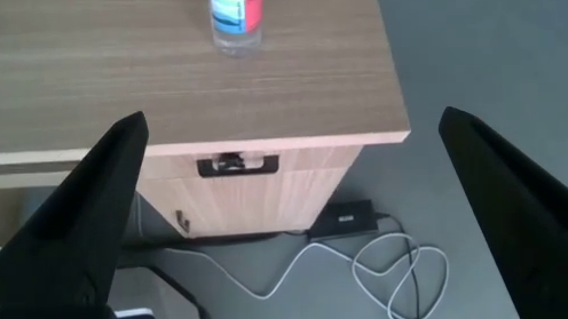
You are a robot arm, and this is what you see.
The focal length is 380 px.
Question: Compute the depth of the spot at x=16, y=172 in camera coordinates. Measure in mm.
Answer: 488

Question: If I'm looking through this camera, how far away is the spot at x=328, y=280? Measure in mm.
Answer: 1070

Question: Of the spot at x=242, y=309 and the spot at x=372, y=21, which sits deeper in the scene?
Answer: spot at x=242, y=309

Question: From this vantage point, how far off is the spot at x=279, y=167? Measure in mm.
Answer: 532

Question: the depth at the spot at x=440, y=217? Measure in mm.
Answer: 1175

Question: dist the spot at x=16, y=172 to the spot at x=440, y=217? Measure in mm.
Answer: 1093

